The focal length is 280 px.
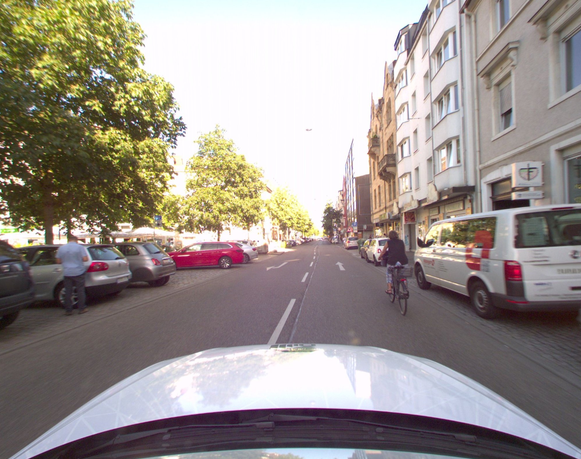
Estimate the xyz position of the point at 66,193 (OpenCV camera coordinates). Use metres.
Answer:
(-9.62, -1.52, 12.03)

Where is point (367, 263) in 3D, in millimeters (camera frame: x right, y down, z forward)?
(4601, 2039, 16929)

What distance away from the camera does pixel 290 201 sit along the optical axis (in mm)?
50688

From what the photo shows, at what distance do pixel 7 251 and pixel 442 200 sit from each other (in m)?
18.5

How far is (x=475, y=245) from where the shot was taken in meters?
5.24

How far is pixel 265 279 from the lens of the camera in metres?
10.7

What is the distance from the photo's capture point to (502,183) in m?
12.0

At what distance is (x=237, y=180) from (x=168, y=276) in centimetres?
1520

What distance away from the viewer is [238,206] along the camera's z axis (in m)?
23.8

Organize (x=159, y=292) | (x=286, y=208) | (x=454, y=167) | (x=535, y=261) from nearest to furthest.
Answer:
(x=535, y=261)
(x=159, y=292)
(x=454, y=167)
(x=286, y=208)

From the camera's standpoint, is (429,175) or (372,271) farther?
(429,175)

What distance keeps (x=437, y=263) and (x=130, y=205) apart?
10924mm

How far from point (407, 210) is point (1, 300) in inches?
824

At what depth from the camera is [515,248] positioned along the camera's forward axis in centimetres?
446

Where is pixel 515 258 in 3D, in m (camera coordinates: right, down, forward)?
(3.55, 0.46, 4.45)

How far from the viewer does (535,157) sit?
31.4ft

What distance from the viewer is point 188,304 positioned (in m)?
6.67

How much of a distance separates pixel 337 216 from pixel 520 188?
61778 mm

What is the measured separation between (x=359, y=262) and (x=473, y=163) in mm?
7914

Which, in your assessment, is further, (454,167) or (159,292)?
(454,167)

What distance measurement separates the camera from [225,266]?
14970 millimetres

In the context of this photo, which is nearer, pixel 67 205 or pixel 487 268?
pixel 487 268

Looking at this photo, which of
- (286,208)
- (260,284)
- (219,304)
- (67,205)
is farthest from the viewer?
(286,208)
